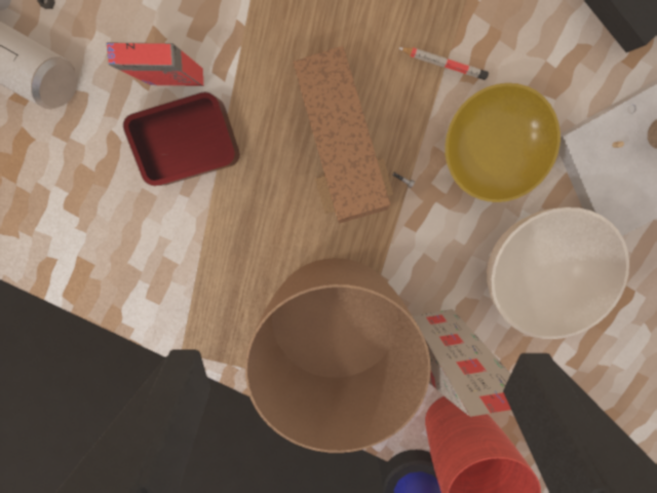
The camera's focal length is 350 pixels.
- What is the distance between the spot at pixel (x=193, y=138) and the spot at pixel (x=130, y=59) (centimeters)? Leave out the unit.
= 9
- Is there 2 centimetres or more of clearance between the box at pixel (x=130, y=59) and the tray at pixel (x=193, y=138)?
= no
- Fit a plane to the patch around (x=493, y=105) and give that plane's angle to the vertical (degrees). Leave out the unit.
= 51
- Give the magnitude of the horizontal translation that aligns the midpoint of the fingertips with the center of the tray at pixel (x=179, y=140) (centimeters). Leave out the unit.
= 19
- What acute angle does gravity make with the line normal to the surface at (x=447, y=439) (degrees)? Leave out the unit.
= 86
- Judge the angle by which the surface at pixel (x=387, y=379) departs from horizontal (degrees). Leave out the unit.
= 87
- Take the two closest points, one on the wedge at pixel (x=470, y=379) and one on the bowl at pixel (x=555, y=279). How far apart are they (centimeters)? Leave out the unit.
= 3
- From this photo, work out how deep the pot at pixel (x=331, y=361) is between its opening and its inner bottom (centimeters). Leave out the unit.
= 11
